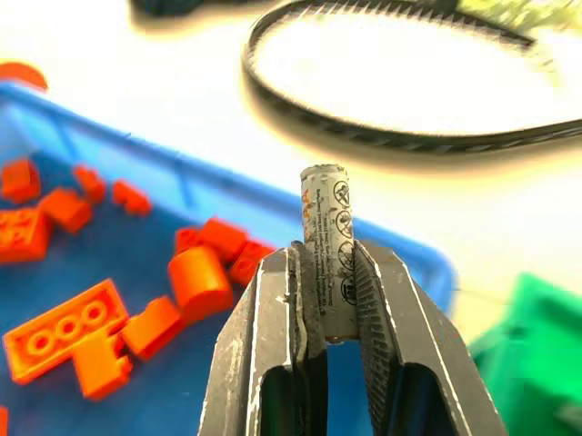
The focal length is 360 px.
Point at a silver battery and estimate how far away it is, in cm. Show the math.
Location: (328, 229)
Edges: (322, 164), (337, 341)
Apparent span = √((337 - 322)² + (341 - 164)²) = 178 px
Actual span ≈ 4.7 cm
Distance from the camera = focal length · actual span / apparent span = 360 · 4.7 / 178 = 9.5 cm
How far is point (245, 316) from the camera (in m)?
0.066
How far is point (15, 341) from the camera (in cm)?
20.1
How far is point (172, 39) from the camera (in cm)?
42.6
